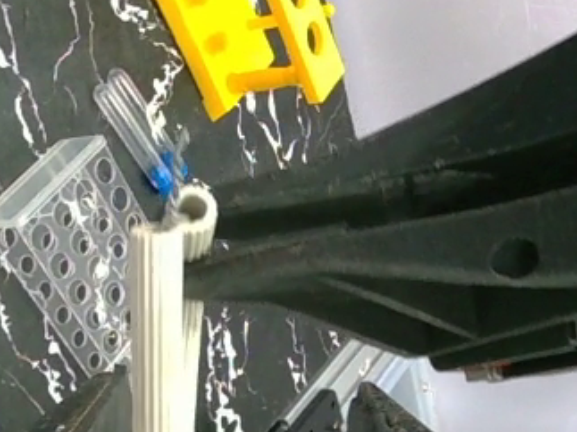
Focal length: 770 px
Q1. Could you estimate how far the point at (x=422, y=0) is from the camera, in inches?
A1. approximately 26.8 in

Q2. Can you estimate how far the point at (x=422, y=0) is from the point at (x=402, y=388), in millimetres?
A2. approximately 387 mm

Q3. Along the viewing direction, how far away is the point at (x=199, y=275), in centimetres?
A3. approximately 17.1 cm

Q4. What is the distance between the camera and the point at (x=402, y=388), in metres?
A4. approximately 0.813 m

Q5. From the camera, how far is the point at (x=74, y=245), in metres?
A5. approximately 0.438 m

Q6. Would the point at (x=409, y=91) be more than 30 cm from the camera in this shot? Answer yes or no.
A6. yes

